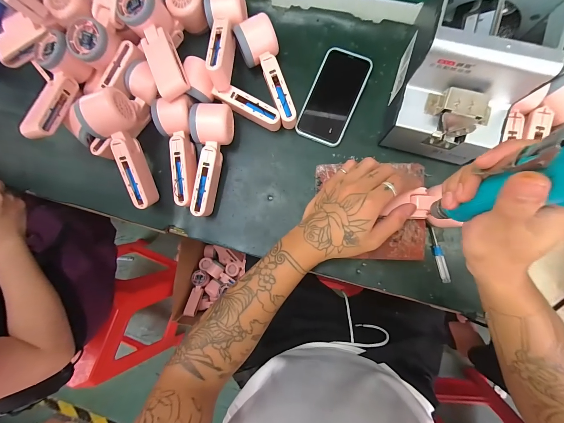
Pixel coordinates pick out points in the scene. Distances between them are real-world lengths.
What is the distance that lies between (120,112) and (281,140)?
0.23 metres

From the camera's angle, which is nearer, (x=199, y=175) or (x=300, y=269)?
(x=300, y=269)

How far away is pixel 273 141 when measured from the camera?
0.43 metres

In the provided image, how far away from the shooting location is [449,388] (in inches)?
34.92

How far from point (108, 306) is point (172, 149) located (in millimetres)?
521

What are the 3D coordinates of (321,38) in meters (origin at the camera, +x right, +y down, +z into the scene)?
(0.064, -0.277, 0.424)

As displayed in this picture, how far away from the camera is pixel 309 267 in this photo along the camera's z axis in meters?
0.33

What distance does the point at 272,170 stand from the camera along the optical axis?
424 mm

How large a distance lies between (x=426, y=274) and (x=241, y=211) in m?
0.29

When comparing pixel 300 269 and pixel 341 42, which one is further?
pixel 341 42

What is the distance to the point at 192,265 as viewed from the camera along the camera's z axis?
3.287ft

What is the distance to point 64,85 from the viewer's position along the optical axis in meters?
0.38

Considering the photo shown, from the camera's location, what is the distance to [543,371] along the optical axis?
0.26 meters

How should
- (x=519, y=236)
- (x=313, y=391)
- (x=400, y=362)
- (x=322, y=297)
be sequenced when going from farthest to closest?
1. (x=322, y=297)
2. (x=400, y=362)
3. (x=313, y=391)
4. (x=519, y=236)

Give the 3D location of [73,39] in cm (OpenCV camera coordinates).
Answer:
(-29.2, -24.1, 37.2)

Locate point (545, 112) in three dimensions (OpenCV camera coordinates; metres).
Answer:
(0.345, -0.130, 0.348)

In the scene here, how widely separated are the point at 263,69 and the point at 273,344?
1.654 ft

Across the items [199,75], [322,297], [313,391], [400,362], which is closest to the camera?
[313,391]

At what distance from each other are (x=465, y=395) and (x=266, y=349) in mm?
785

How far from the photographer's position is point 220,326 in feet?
1.09

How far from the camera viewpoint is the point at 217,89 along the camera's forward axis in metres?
0.39

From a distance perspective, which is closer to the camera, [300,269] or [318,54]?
[300,269]

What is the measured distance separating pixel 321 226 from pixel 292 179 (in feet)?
0.40
